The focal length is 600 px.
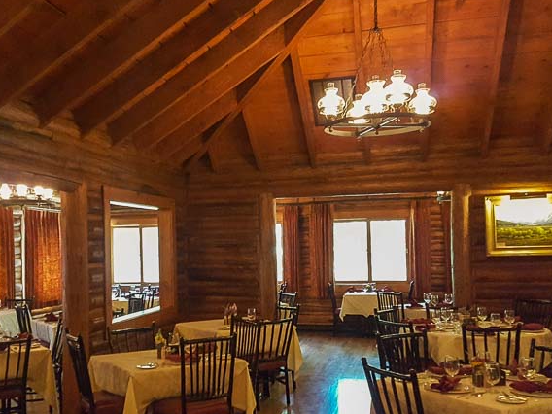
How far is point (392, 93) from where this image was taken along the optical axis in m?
4.67

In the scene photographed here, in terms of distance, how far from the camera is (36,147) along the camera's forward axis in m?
5.64

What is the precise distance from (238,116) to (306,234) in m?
5.31

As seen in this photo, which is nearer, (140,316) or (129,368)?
(129,368)

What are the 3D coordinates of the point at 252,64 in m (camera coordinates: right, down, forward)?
(-0.28, -1.61, 6.81)

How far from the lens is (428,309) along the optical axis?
26.3 feet

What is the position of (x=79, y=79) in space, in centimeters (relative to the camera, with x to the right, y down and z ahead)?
(-180, -117, 538)

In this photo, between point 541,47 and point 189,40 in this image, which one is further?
point 541,47

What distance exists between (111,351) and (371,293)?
704cm

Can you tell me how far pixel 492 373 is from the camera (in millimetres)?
4186

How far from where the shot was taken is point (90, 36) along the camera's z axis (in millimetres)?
4639

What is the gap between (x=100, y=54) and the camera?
5273 mm

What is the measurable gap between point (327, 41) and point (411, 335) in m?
3.71

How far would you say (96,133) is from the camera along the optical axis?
6.73m

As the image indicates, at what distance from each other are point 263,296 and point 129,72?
14.8 feet

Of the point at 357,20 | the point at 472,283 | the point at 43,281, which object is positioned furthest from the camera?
the point at 43,281

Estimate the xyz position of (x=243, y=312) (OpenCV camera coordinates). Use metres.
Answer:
(-0.51, 1.65, 9.33)

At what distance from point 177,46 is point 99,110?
1.17 m

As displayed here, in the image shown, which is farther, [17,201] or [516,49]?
[17,201]

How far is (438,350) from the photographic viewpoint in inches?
251

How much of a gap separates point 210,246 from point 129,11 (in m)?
5.03

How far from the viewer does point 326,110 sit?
16.4 feet

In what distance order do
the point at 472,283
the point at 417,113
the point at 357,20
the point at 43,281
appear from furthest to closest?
the point at 43,281, the point at 472,283, the point at 357,20, the point at 417,113
